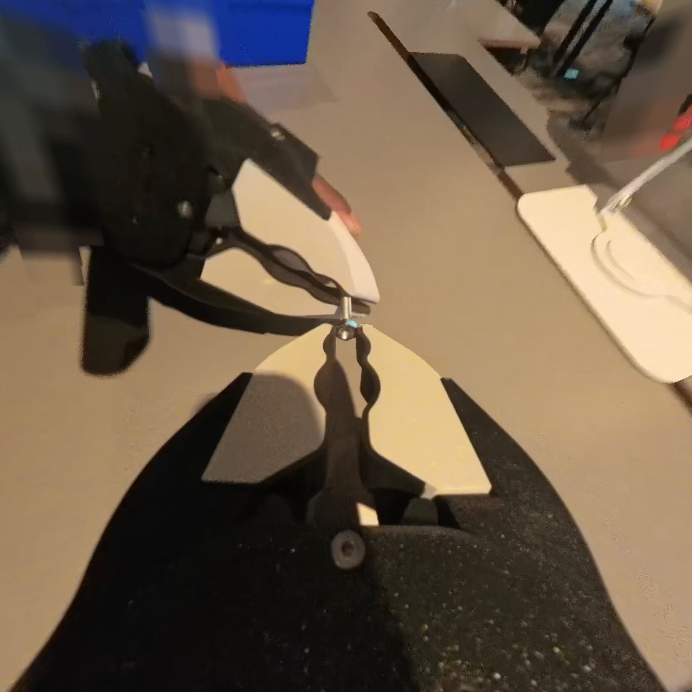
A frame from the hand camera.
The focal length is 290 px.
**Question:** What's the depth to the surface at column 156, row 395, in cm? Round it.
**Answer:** 18

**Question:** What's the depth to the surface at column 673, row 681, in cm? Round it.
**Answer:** 16

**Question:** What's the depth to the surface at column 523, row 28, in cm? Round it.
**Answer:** 193

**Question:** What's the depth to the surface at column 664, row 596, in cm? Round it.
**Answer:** 17

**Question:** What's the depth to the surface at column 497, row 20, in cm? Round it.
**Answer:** 191

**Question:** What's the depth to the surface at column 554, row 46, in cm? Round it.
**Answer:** 363

